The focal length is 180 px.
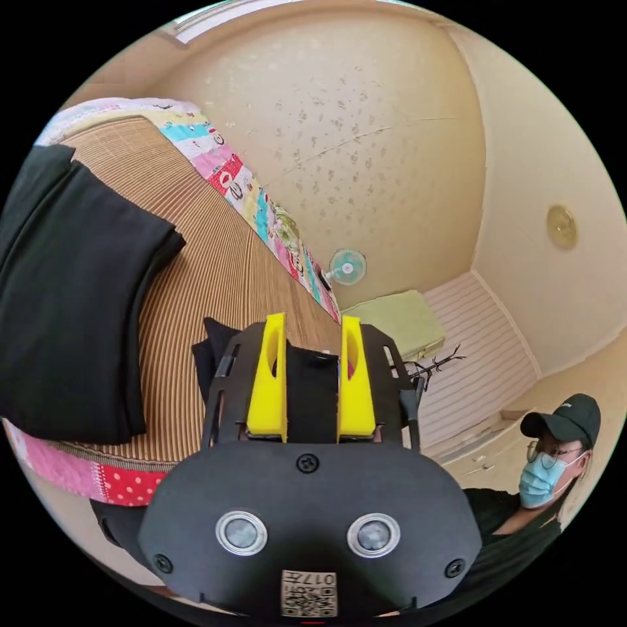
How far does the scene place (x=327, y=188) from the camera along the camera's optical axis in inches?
64.95

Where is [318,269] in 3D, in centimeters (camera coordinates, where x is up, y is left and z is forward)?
(67.2, -2.1, 236.9)

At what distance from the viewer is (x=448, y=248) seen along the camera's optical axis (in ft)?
8.41

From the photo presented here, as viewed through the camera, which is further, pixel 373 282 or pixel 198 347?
pixel 373 282

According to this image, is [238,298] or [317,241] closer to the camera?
[238,298]

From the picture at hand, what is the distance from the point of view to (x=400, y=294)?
3.23 m

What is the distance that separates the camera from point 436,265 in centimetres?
286.6

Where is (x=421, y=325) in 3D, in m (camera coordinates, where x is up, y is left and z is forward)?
(-0.087, -1.814, 2.890)

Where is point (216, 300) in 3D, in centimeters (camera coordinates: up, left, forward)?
(6.1, 29.9, 50.1)

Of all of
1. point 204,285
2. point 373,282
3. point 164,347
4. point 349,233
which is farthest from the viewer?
point 373,282

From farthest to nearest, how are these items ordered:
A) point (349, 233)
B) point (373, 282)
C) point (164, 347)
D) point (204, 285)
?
point (373, 282), point (349, 233), point (204, 285), point (164, 347)

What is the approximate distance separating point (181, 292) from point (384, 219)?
2.37m

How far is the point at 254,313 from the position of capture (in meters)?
0.66

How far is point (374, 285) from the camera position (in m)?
3.02

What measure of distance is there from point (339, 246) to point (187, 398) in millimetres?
2348

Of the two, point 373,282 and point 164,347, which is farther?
point 373,282

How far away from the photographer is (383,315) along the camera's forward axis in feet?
10.49

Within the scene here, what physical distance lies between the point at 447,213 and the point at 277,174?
2.34 m

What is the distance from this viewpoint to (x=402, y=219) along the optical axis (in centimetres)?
206.5

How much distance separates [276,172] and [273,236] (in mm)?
803

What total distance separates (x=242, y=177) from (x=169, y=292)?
1.36m

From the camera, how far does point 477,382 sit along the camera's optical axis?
2.47m

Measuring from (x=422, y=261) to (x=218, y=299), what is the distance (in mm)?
3194
